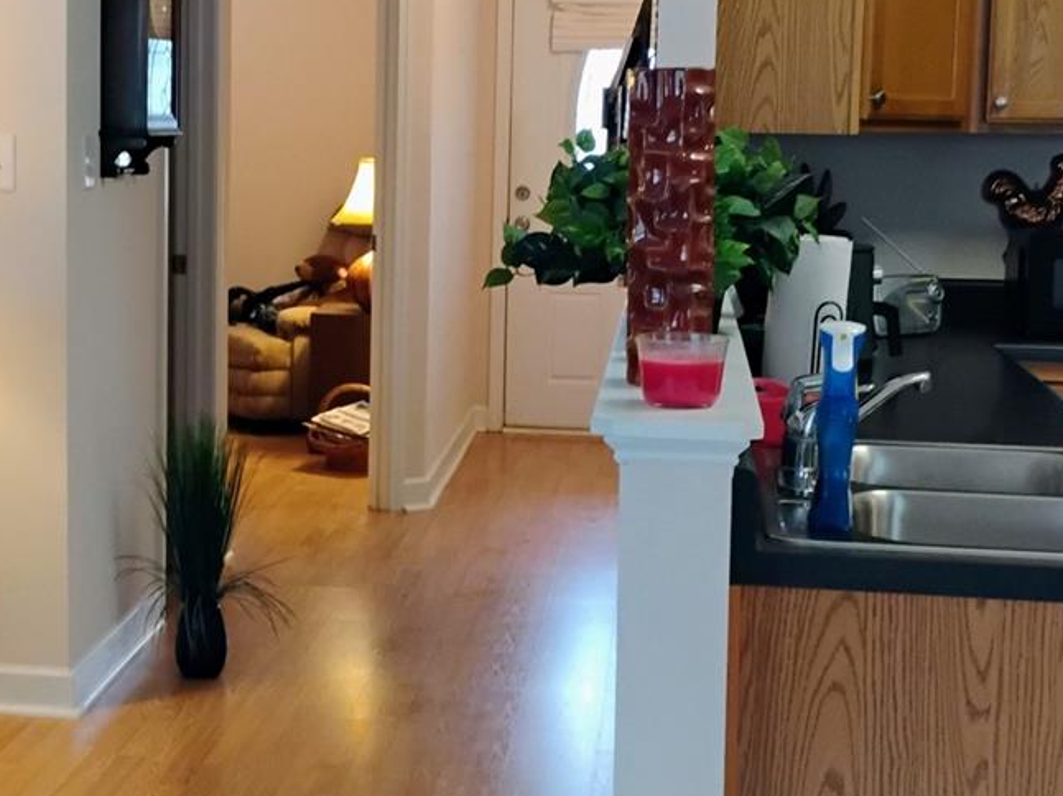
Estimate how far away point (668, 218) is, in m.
2.479
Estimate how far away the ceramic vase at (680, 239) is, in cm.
253.2
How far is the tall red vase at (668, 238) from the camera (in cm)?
253.2
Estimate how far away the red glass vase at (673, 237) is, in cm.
253.2
